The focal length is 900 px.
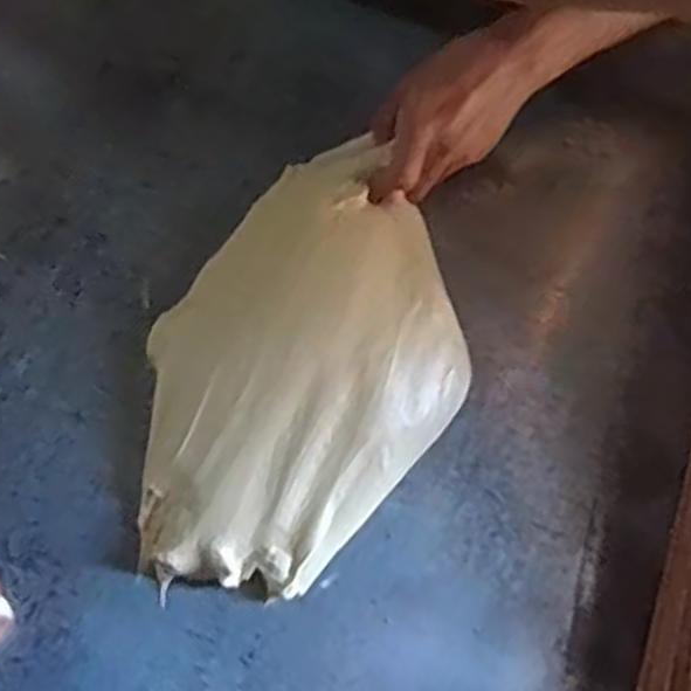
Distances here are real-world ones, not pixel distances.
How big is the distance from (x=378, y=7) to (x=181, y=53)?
156 mm

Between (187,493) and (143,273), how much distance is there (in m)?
0.16

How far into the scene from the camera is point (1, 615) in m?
0.52

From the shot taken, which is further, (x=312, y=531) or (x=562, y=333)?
(x=562, y=333)

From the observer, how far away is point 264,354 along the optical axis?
0.56 m

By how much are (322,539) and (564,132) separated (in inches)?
14.04

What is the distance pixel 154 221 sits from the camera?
0.62 metres

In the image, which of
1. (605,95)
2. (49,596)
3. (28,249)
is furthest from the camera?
(605,95)

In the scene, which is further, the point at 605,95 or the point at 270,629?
the point at 605,95

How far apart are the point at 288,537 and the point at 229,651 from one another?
0.242ft

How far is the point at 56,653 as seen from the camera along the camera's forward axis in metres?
0.53

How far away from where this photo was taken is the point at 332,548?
1.846 ft

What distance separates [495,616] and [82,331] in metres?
0.31

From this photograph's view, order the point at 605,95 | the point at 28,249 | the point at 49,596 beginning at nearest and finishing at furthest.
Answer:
the point at 49,596, the point at 28,249, the point at 605,95

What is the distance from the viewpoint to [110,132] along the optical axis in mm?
635

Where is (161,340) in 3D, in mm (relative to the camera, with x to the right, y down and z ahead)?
(-121, -4, 579)

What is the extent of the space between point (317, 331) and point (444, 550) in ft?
0.51

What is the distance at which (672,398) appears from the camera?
64.1 centimetres

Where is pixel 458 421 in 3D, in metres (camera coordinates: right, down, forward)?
(0.072, 0.048, 0.607)

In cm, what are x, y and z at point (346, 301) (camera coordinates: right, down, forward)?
(-0.1, -3.0, 57.6)

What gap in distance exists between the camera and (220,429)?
1.804 feet

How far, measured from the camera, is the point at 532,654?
57.1cm
